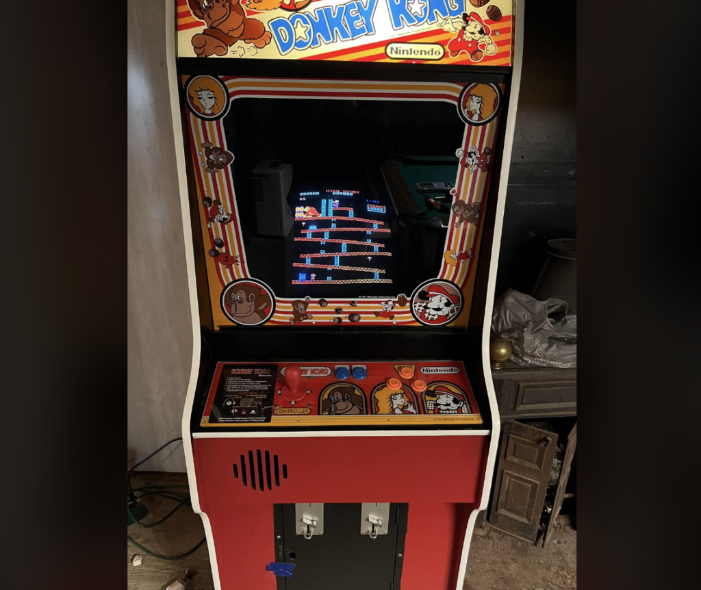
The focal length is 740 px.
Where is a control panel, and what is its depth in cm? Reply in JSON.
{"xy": [341, 394], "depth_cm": 152.5}
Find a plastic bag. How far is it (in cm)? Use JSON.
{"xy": [536, 330], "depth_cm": 193.6}
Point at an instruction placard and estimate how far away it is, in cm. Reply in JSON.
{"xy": [244, 394], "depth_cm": 152.0}
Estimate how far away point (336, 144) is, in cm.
144.8
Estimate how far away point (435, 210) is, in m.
1.505
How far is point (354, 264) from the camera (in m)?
1.529
